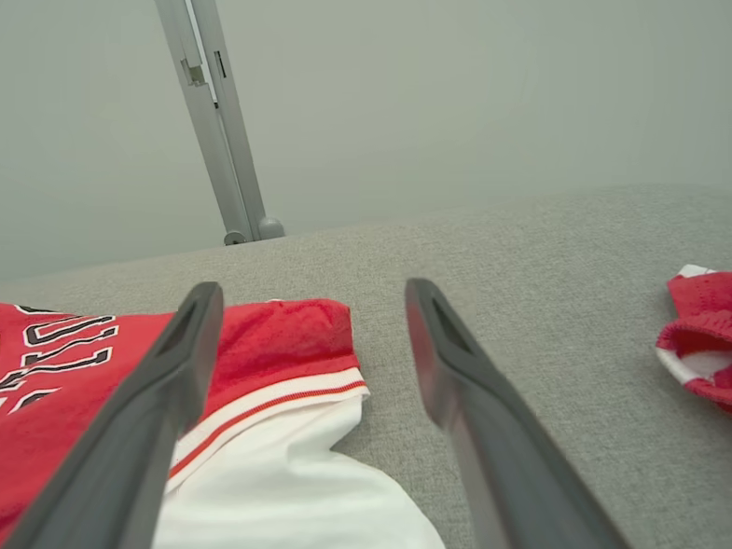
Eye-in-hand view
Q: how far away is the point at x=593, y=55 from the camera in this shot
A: 0.655 metres
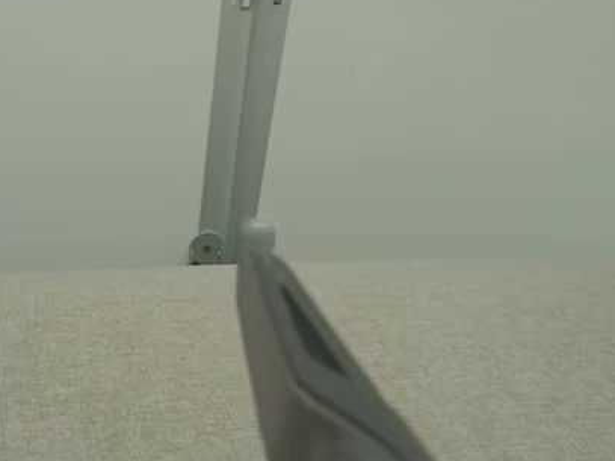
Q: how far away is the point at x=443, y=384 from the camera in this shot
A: 0.368 metres
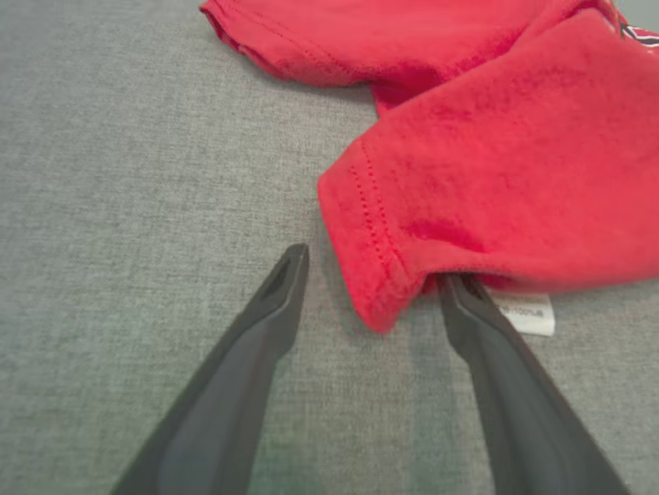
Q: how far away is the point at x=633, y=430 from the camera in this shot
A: 0.096 metres
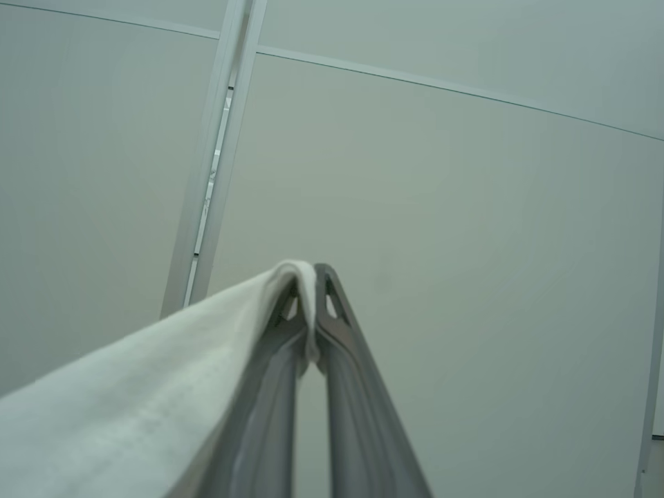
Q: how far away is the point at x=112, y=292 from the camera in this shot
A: 0.605 metres
